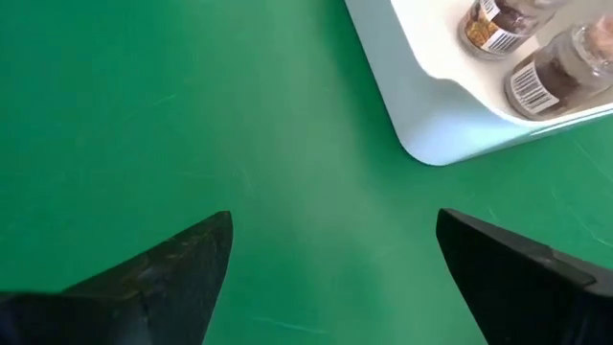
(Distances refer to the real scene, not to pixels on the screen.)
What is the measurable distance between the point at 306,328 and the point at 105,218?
12.5 centimetres

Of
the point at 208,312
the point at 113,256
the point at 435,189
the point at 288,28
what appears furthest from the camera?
the point at 288,28

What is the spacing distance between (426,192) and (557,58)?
99mm

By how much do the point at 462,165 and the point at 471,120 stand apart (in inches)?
2.90

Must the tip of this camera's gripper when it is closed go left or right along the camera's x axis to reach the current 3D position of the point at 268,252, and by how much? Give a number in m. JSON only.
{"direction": "left", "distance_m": 0.031}

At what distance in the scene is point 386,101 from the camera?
19.5 centimetres

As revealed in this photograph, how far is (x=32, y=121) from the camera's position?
0.183 m

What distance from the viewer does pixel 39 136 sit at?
0.181 m

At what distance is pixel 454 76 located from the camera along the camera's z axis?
0.206m

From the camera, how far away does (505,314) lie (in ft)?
0.250

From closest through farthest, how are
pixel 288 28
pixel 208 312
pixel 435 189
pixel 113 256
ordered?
1. pixel 208 312
2. pixel 113 256
3. pixel 435 189
4. pixel 288 28

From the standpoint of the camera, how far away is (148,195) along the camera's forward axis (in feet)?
0.579

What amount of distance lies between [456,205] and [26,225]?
0.797 ft

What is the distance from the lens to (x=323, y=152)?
0.190 meters

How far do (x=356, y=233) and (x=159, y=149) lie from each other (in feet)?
0.411

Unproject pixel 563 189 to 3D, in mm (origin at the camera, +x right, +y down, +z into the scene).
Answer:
(162, 10, 194)

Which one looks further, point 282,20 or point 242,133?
point 282,20

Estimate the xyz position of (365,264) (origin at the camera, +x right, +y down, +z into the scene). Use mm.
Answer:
(34, 51, 174)

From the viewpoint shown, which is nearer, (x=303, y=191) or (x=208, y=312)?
(x=208, y=312)

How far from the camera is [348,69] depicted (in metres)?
0.207

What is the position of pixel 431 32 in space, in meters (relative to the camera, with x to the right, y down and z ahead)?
(0.087, -0.097, 0.214)

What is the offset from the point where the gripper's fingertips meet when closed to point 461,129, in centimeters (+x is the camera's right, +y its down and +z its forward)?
(5.9, -3.8, 3.0)

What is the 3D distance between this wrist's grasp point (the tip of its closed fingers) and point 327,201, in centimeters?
7.3

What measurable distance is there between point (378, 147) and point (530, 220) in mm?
101

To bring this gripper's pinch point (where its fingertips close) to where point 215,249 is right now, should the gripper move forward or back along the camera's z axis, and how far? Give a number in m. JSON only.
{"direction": "back", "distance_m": 0.022}

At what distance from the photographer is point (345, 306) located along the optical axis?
0.167m

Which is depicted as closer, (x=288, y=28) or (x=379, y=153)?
(x=379, y=153)
